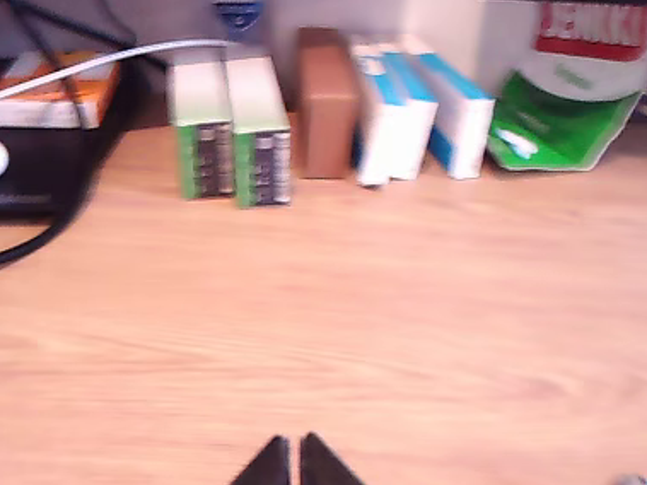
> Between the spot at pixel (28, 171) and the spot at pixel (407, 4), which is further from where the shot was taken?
The spot at pixel (407, 4) is further away.
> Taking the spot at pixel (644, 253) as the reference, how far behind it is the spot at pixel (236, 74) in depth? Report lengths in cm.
It's 8.8 cm farther away.
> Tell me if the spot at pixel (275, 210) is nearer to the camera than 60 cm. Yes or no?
yes
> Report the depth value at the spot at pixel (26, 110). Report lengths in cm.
Depth: 50.7 cm.
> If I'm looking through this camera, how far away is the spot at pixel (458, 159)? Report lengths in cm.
Approximately 50.1 cm.
